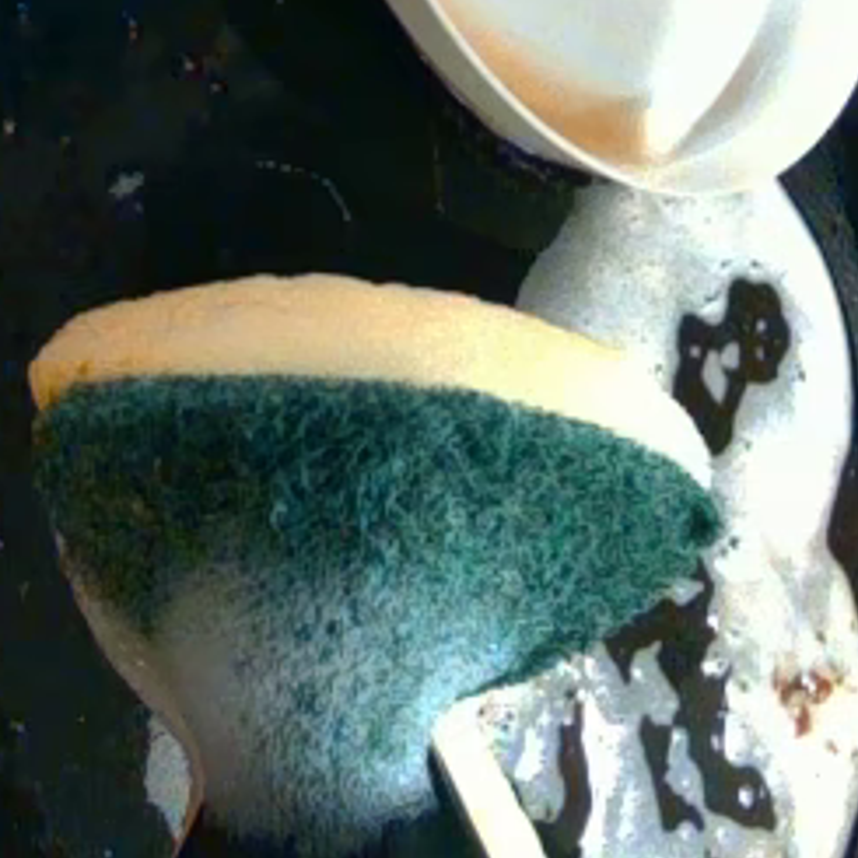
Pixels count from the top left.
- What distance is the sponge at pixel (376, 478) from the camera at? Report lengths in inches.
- 3.1 inches
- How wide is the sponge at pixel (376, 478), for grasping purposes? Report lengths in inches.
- 1.7 inches
